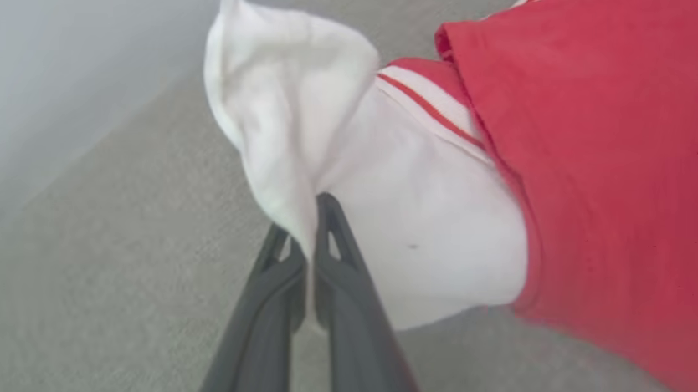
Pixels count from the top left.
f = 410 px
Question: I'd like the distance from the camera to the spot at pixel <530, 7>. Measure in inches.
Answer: 9.5 inches

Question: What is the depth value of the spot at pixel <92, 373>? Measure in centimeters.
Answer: 20.8 centimeters

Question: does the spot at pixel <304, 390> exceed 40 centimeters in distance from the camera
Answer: no

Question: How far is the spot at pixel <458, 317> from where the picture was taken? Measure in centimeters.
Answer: 19.2 centimeters

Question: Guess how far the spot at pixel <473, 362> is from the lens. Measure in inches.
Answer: 7.3 inches

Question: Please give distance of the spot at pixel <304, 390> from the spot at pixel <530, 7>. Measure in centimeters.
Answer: 24.3 centimeters

